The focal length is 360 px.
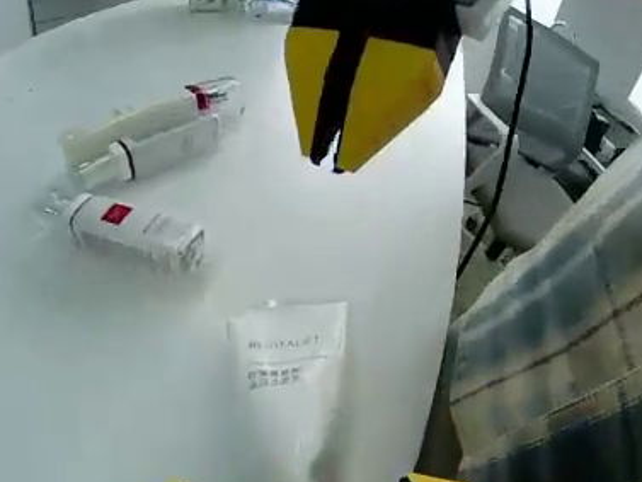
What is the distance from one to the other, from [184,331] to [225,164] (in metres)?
0.149

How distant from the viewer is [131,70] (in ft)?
1.364

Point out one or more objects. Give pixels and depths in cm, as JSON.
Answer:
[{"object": "red label", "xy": [118, 213], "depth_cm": 18.4}]

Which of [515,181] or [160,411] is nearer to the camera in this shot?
[160,411]

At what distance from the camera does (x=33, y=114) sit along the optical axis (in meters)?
0.323

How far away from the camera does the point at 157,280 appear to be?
19.0 cm

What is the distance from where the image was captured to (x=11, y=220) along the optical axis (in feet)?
0.668

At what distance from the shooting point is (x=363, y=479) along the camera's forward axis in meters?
0.135

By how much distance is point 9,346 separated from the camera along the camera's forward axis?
0.140 meters

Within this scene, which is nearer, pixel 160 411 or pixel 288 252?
pixel 160 411

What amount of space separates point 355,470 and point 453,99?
0.521 m

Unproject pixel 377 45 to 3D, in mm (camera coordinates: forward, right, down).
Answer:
(95, 17, -59)

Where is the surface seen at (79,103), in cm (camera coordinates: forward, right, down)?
(34.1, -27.8, -18.5)

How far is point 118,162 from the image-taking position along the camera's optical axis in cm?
22.8

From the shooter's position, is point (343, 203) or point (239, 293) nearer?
point (239, 293)

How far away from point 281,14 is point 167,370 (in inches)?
30.91

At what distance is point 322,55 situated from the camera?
4.22 inches

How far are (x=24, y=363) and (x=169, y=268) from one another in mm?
101
